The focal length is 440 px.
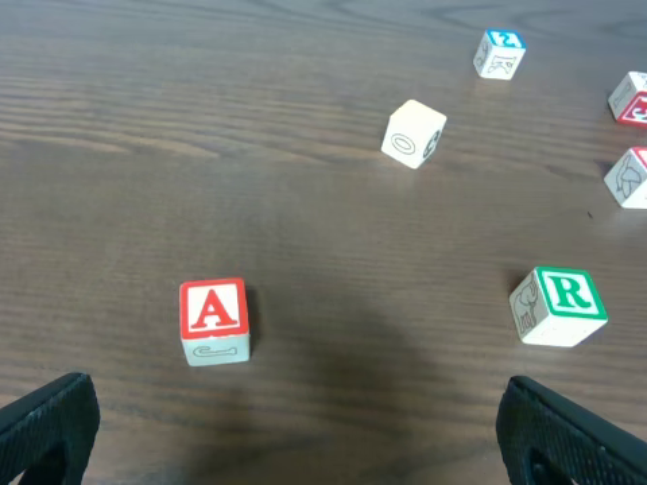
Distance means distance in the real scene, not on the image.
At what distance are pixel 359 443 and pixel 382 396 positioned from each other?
0.03 metres

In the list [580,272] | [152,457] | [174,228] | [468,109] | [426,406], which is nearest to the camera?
[152,457]

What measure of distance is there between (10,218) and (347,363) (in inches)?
8.33

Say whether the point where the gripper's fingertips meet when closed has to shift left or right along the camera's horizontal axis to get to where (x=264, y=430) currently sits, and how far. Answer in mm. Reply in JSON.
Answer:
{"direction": "left", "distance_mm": 19}

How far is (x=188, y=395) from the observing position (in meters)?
0.20

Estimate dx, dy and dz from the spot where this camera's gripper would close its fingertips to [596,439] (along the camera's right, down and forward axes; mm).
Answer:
(49, -4, -26)

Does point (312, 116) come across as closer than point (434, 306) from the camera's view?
No

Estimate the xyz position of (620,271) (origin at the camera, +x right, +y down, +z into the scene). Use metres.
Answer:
(0.184, 0.018, 0.282)

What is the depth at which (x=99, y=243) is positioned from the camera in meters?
0.24

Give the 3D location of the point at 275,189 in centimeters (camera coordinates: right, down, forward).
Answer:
(-3.2, -3.5, 28.6)

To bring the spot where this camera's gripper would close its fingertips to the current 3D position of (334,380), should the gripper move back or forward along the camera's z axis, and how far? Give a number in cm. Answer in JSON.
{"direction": "forward", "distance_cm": 11.8}

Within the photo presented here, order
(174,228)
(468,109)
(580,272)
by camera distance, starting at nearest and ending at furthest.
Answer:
(580,272)
(174,228)
(468,109)

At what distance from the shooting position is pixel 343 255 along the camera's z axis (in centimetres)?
26.0

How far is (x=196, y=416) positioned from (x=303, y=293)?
84 mm

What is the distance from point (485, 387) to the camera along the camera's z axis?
0.728ft

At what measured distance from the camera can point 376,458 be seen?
0.637ft

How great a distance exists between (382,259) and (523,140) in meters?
0.18

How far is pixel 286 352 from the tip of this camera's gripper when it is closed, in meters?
0.13

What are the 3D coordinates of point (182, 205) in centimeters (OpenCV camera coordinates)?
(-8.8, -2.3, 26.8)

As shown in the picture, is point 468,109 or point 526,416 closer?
point 526,416

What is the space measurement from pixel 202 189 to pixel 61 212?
85 millimetres

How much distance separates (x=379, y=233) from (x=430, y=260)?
0.04m

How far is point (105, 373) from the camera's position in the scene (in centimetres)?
19.9

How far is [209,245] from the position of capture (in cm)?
25.2

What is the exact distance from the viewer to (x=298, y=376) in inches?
8.35

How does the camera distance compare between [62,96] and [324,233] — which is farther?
[62,96]

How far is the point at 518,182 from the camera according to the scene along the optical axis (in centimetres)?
32.1
